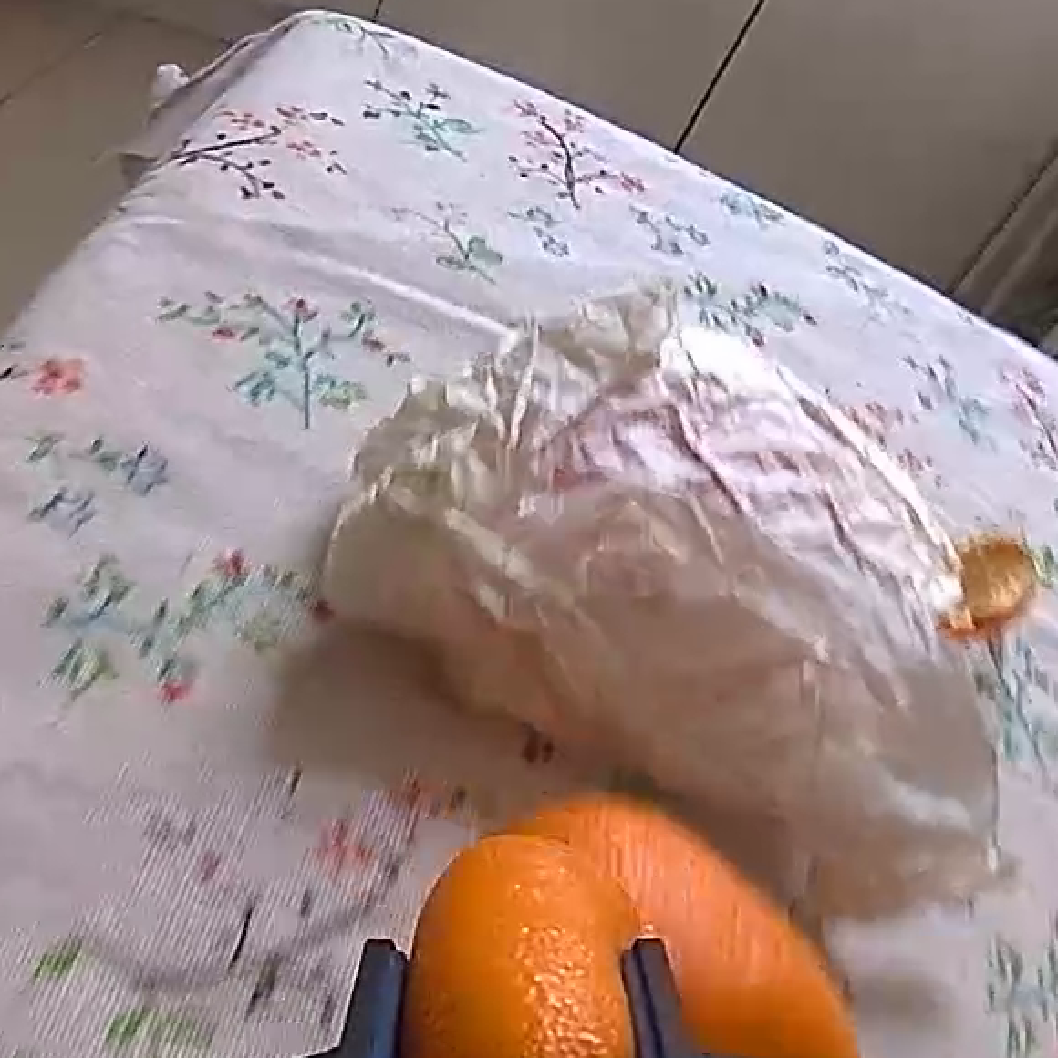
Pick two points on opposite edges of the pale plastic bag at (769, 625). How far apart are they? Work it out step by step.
Physical span ~ 14.3 cm
Edges: (407, 396), (995, 769)
Span in the image = sqrt((995 - 407)**2 + (769 - 396)**2) = 696 px
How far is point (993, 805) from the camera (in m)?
0.22
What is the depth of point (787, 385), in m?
0.25
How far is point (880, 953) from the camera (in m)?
0.22
